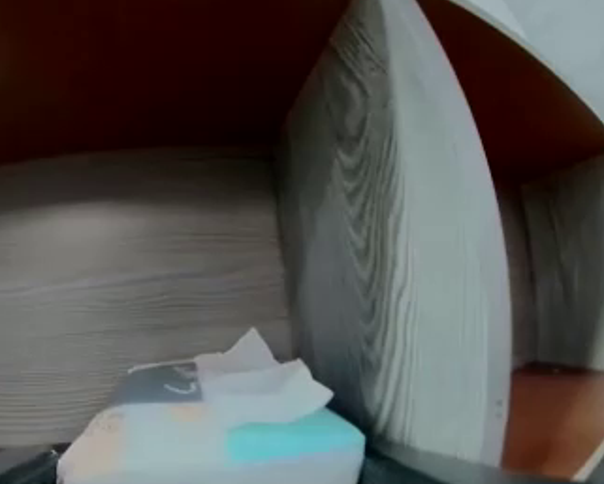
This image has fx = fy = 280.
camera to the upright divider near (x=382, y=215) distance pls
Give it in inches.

~4.3 in

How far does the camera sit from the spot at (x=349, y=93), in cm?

~12.1 cm

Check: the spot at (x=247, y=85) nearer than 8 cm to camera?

no

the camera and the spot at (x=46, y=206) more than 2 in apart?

yes

